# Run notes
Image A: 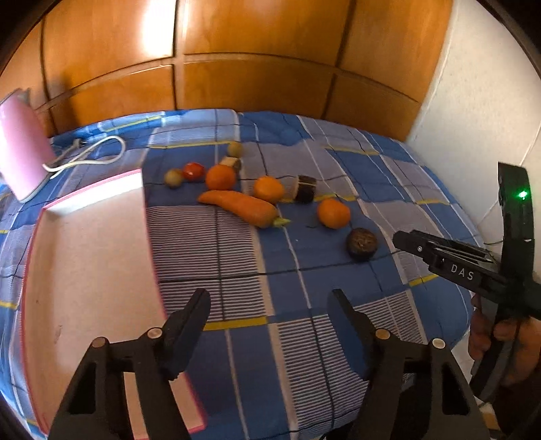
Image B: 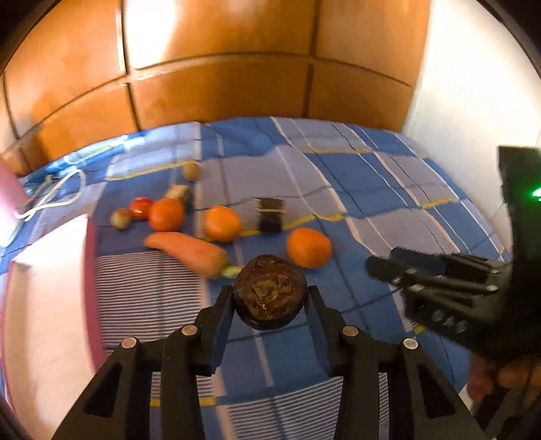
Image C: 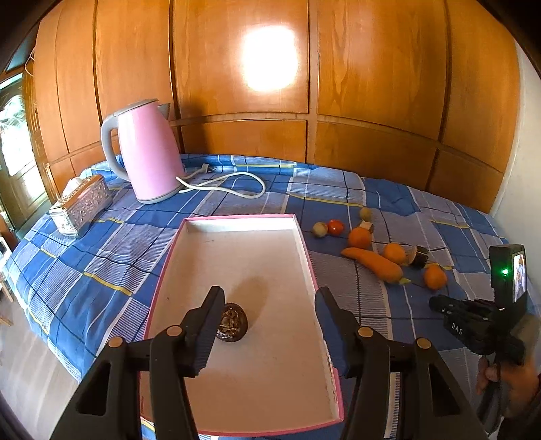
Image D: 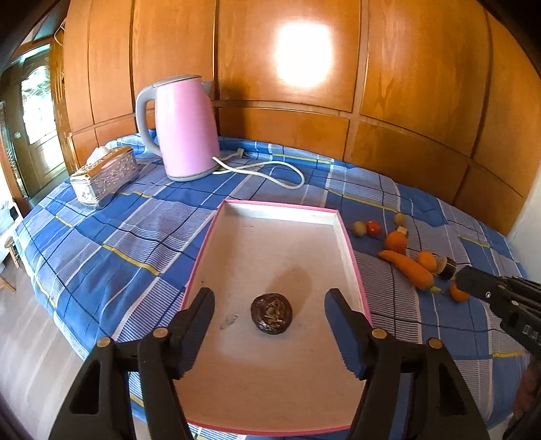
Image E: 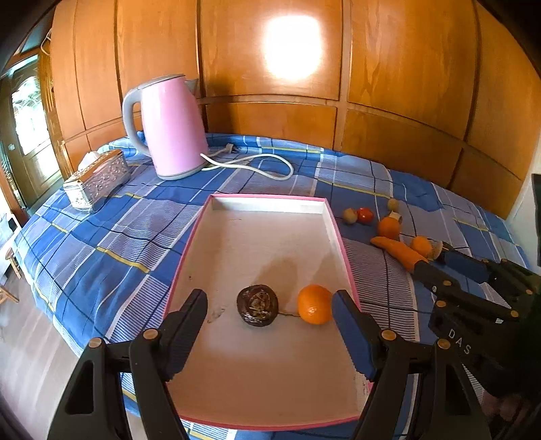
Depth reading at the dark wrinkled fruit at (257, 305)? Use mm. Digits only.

190

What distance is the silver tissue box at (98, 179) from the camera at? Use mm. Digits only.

359

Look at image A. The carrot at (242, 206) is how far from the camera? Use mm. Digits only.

234

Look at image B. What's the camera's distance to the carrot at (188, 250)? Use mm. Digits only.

175

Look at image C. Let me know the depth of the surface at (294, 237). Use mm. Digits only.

331

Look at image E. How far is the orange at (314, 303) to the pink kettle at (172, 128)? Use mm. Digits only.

421

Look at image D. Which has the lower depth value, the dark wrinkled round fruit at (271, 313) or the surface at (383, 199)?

dark wrinkled round fruit at (271, 313)

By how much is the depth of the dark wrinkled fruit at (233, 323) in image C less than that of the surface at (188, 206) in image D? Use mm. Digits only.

165

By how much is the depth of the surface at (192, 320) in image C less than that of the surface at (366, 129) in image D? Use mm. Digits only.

359

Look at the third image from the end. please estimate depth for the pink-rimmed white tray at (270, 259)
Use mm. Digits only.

298

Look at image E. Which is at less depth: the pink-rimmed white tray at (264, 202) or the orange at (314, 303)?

orange

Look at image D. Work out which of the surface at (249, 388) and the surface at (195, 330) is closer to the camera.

surface at (195, 330)

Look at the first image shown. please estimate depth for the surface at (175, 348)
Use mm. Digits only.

66

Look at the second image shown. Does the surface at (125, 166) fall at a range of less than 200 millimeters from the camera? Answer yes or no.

No.

